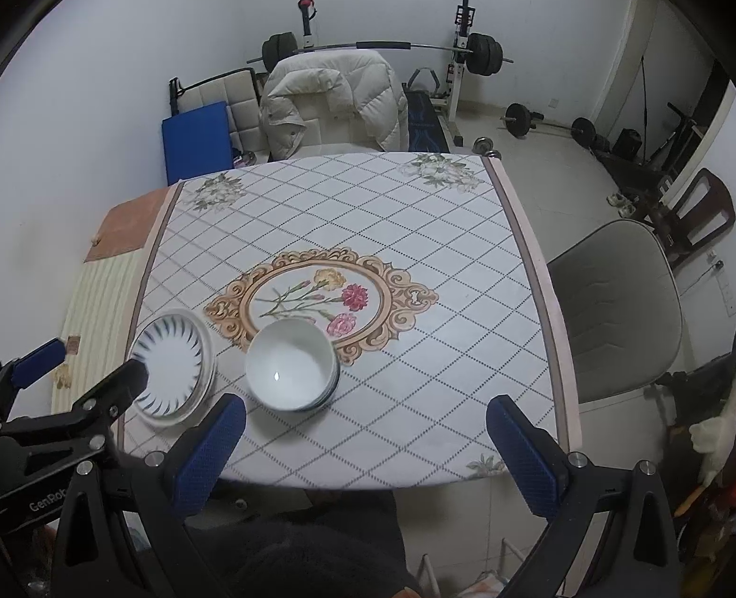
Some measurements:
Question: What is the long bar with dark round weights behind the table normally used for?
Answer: Weightlifting or strength training

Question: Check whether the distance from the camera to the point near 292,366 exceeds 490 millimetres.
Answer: No.

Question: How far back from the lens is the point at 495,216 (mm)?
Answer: 545 millimetres.

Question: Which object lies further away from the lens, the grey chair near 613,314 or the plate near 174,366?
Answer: The grey chair.

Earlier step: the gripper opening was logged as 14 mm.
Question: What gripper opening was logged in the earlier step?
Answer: The gripper opening was logged as 14 mm.

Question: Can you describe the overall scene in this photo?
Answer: A table with a patterned, floral cloth stands in a light-walled room, with some white dishes near its front left. Dark gripper arms with blue pads reach in from the lower edges. Behind the table are chairs, a puffy white jacket and exercise equipment.

